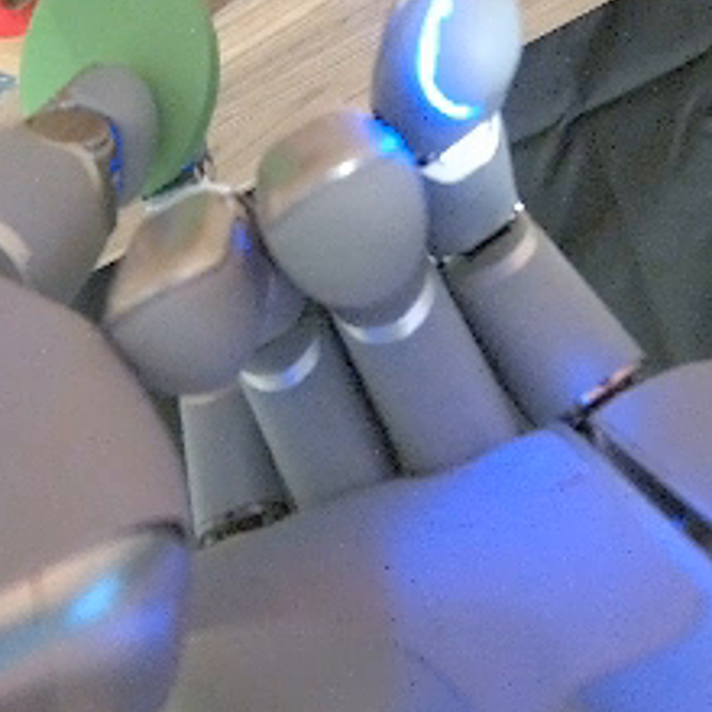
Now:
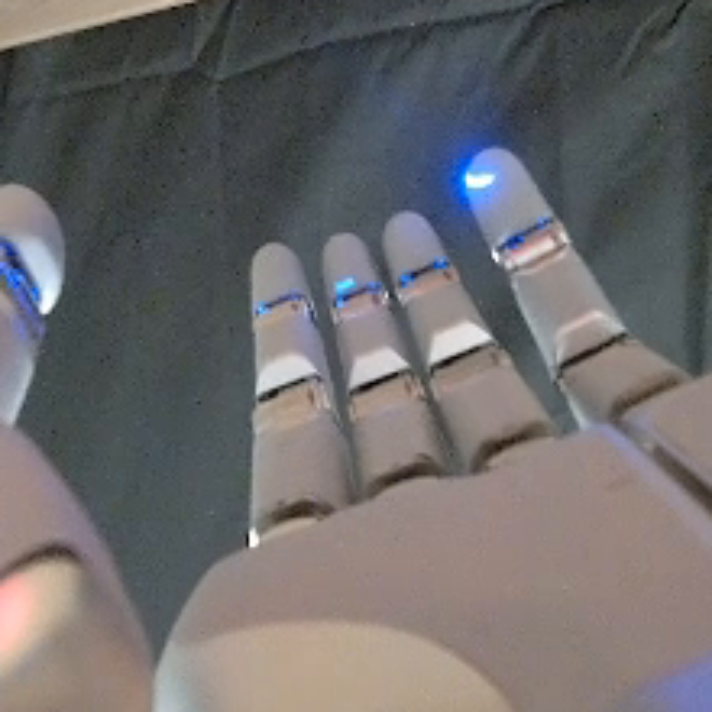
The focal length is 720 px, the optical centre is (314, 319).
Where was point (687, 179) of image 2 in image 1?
out of view
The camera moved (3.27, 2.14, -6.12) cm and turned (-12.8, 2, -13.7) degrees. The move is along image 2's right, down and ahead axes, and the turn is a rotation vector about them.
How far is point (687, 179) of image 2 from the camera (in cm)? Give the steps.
Same point in image 1: out of view, so can't triangulate
Estimated depth ≈ 51.7 cm
